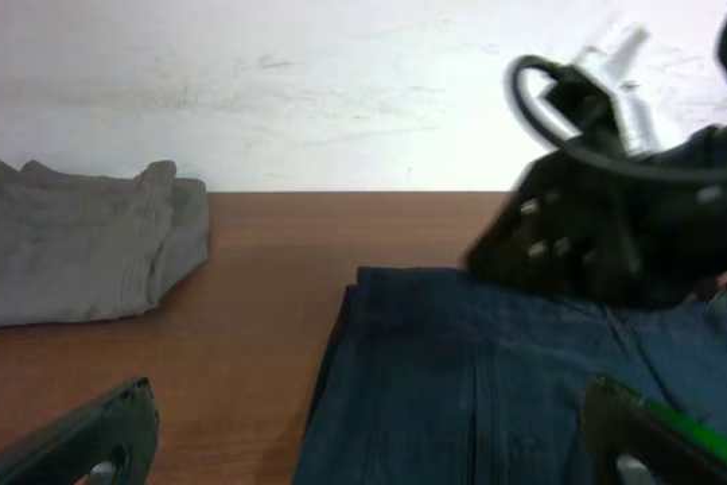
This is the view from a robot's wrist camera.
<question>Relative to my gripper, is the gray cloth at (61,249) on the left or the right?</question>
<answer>Left.</answer>
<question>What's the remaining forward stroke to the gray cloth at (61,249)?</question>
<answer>0.299 meters.</answer>
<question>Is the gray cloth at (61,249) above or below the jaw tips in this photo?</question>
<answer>Above.</answer>
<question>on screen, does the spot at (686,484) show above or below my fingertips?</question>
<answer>Below.</answer>
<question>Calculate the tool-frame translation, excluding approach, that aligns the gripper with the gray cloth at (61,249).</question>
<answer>Left: 0.298 meters / down: 0.116 meters.</answer>
